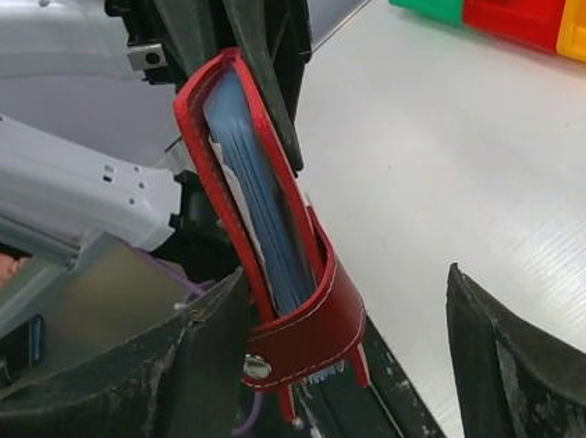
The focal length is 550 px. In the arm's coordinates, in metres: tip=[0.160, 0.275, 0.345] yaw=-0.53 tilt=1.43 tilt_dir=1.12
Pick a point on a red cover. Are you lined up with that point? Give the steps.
Red cover: at (299, 342)
Spot straight below the gripper: (349, 286)
Error right in the picture ≈ -0.015 m
Error up in the picture ≈ -0.014 m
Picture right, in the arm's axes = (cos(yaw), sin(yaw)) = (cos(-0.53), sin(-0.53)) = (0.863, -0.506)
Picture up, in the arm's axes = (-sin(yaw), cos(yaw)) = (0.506, 0.863)
Move = error right * picture right + error up * picture up = -0.015 * (0.863, -0.506) + (-0.014) * (0.506, 0.863) = (-0.020, -0.004) m
New position = tip + move = (0.160, 0.275) + (-0.020, -0.004) = (0.140, 0.271) m
Distance to move = sqrt((-0.020)^2 + (-0.004)^2) = 0.02040 m
Lined up (within 0.02 m)? 0.02040 >= 0.02, so no
